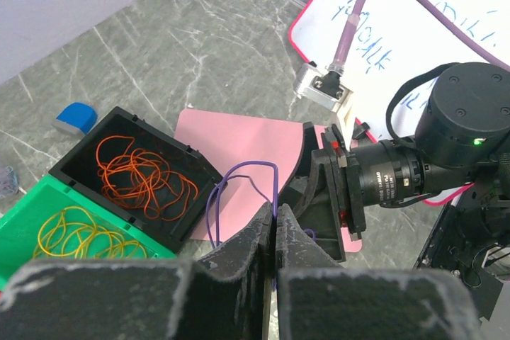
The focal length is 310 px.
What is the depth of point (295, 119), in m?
0.545
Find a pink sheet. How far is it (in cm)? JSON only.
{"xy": [234, 138], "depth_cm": 51.2}
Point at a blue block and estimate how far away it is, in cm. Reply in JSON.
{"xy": [74, 122], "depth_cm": 46.2}
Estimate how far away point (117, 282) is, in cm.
3.3
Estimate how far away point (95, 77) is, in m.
0.522
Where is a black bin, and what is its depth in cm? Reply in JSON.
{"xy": [76, 168], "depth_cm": 39.0}
